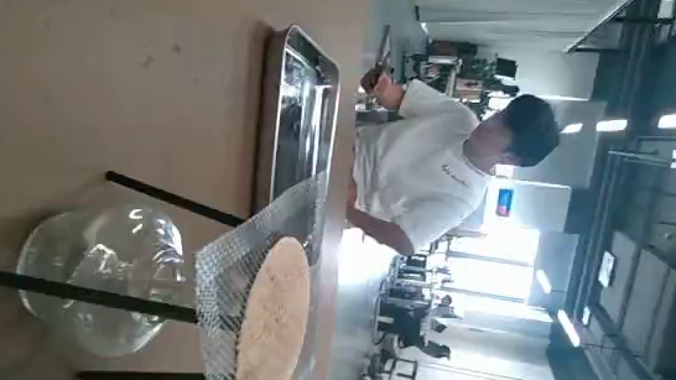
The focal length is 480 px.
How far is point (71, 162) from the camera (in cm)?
24.6
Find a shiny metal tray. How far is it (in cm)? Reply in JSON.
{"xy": [301, 77], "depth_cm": 55.0}
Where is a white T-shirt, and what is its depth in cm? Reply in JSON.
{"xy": [414, 176], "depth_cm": 158.6}
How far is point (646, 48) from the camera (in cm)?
509.5
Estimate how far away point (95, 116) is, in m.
0.259
